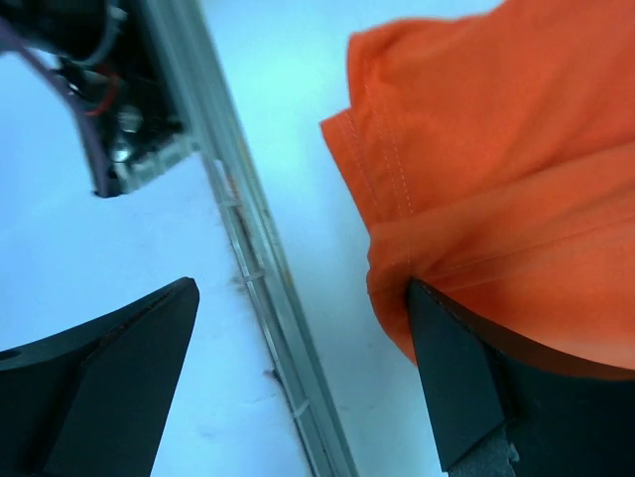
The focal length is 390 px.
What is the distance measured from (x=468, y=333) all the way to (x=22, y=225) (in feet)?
1.429

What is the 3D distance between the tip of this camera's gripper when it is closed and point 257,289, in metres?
0.116

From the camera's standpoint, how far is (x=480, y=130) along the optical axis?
0.600ft

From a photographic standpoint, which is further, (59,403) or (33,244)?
(33,244)

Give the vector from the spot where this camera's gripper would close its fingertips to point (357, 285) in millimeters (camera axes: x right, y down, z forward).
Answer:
(30, 8, 80)

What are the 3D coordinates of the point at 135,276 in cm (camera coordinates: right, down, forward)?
(-14.6, 2.6, 30.8)

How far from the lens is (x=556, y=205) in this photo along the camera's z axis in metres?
0.168

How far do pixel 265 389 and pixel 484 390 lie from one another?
0.205 m

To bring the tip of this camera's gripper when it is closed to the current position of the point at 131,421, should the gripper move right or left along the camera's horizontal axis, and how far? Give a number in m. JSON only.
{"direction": "left", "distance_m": 0.041}

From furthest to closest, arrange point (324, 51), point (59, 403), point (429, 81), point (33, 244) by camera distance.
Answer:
point (33, 244), point (324, 51), point (429, 81), point (59, 403)

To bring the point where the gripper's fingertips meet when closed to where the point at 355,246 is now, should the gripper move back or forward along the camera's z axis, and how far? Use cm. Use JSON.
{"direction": "forward", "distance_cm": 7.9}

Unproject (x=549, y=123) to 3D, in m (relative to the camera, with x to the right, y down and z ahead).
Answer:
(0.104, -0.054, 0.173)

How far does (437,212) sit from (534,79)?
0.073m

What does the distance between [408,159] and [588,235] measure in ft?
0.284

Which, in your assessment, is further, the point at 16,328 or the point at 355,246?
the point at 16,328

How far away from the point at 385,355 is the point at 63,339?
0.176 meters

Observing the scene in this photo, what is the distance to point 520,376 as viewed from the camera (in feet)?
0.223

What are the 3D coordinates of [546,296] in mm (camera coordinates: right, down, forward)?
(103, 23, 174)

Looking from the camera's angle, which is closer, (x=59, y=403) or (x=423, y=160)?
(x=59, y=403)

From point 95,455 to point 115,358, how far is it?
0.066 ft

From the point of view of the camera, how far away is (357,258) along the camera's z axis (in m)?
0.228

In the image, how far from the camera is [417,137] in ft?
0.633

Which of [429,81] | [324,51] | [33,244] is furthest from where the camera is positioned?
[33,244]

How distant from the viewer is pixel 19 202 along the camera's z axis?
377 millimetres

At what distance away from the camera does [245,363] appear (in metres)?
0.268

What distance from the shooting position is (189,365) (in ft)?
0.959

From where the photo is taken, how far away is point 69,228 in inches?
13.49
